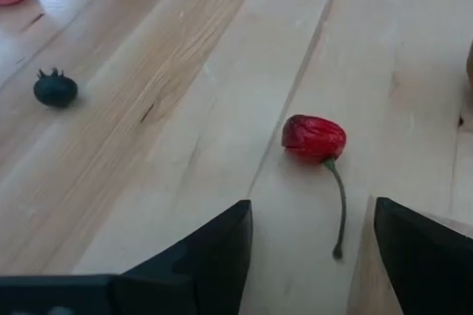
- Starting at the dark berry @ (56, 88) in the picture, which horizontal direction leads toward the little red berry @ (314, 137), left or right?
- right
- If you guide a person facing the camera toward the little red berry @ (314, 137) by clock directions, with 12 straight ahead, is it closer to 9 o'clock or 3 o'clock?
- 9 o'clock
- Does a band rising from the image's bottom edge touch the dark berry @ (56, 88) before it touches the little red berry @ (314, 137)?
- no
